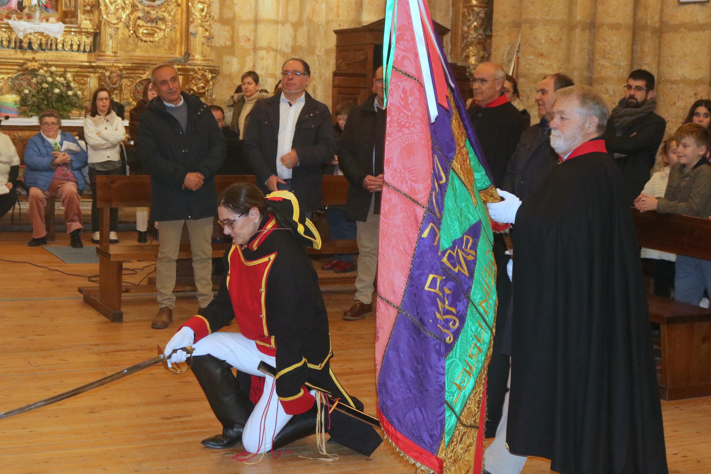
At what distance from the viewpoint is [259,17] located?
13.9 m

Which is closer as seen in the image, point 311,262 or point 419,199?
point 419,199

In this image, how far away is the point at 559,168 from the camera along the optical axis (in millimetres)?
3750

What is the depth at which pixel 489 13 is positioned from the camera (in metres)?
13.0

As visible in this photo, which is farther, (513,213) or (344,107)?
(344,107)

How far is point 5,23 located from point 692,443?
10.7m

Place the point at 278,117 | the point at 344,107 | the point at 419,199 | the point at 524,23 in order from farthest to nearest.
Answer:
the point at 344,107 → the point at 524,23 → the point at 278,117 → the point at 419,199

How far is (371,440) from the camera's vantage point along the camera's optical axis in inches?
172

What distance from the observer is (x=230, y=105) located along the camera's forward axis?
42.7 feet

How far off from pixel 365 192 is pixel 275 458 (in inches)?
110

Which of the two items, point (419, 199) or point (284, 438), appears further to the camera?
point (284, 438)

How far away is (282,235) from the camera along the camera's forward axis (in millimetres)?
4256

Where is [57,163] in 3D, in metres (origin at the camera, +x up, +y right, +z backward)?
(0.74, -3.01, -10.08)

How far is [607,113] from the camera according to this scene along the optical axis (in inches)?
148

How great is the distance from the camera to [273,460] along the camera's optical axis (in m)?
4.29

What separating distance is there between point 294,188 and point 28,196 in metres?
4.17

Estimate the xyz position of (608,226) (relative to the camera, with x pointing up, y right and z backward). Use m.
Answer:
(0.04, 0.92, -3.66)

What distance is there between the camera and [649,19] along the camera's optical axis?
344 inches

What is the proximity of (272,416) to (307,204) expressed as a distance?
2.74 meters

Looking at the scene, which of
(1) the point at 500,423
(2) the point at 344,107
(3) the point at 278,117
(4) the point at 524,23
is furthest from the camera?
(2) the point at 344,107

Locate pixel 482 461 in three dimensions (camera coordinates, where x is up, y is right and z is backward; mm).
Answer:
(-819, 464, -3683)

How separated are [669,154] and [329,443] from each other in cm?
319

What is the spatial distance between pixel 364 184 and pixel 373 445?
7.86ft
